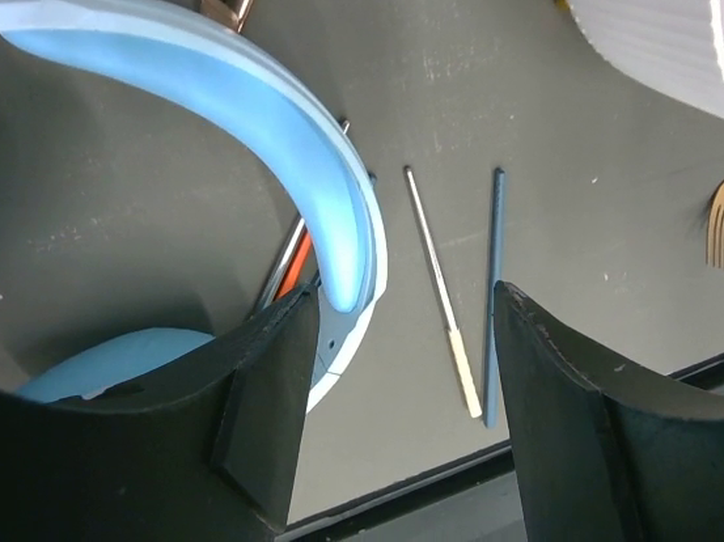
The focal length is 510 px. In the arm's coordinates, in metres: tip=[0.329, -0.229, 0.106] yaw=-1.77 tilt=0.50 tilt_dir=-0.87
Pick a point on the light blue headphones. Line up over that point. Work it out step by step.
Light blue headphones: at (153, 45)
Where the gripper would land: (366, 227)
Gap right in the picture ≈ -0.057 m
Gap up in the picture ≈ 0.067 m
Picture right, in the arm's axes = (cos(yaw), sin(yaw)) = (cos(-1.77), sin(-1.77)) = (-0.198, -0.980)
Picture up, in the arm's axes = (-sin(yaw), cos(yaw)) = (0.980, -0.198)
Move = gap right × picture right + gap up × picture up = -0.057 × (-0.198, -0.980) + 0.067 × (0.980, -0.198) = (0.077, 0.043) m
Goal = tip + move = (0.329, -0.229) + (0.077, 0.043) = (0.406, -0.186) m
Length of the move = √(0.077² + 0.043²) = 0.088 m
Lined up to begin with (within 0.02 m)? 0.088 ≥ 0.02, so no
